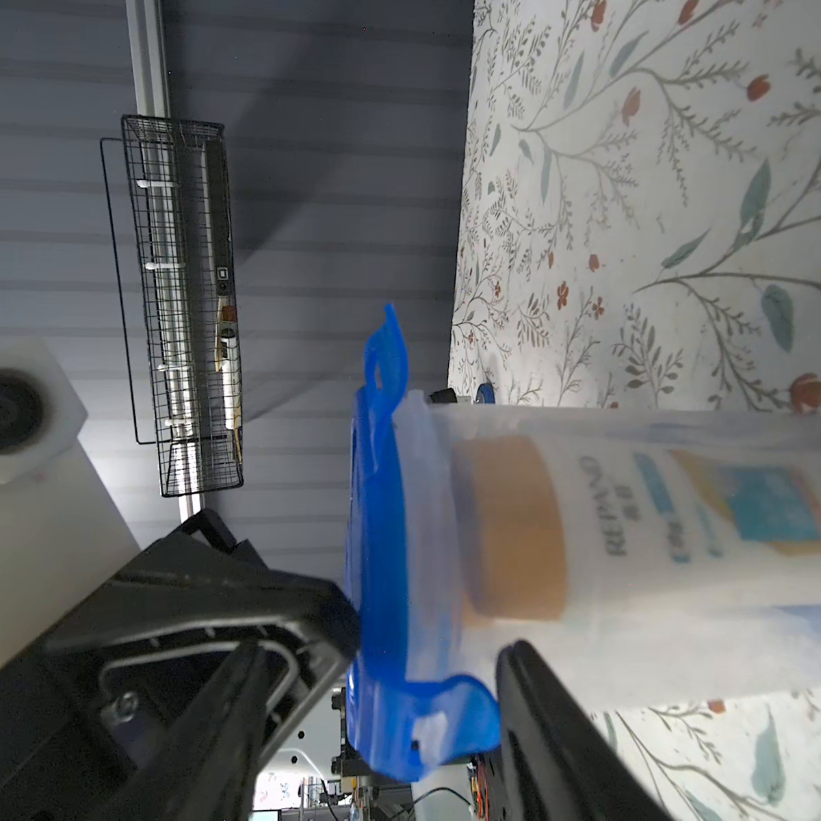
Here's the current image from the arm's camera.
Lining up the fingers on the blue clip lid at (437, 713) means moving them 0.9 cm right and 0.3 cm down.
